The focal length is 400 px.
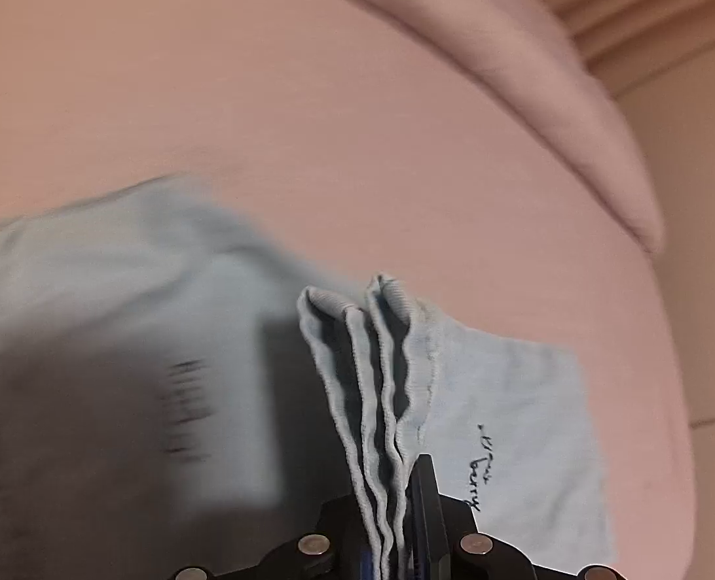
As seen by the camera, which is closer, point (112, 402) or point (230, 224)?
point (112, 402)

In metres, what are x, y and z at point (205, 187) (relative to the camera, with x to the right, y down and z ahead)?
(-0.069, -0.048, 0.170)

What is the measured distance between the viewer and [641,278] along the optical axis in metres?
0.611

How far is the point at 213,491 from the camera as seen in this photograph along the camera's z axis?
11.5 cm

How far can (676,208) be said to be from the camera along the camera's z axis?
34.60 inches

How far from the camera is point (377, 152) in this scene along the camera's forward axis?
0.250 m

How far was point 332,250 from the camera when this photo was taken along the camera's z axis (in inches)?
7.74

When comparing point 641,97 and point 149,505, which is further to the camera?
point 641,97

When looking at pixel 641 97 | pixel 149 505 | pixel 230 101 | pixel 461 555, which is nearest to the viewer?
pixel 461 555

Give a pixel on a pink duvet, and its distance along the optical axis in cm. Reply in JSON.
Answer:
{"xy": [464, 44], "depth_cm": 36.9}

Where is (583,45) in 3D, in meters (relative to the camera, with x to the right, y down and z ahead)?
(0.661, -0.813, 0.953)

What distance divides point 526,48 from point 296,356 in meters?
0.465

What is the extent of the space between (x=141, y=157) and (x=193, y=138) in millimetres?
29

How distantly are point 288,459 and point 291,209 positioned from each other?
0.115 m

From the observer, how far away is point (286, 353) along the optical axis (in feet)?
0.487

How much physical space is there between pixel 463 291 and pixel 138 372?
0.635ft

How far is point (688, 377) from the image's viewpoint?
73.8 centimetres

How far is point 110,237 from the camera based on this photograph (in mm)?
130
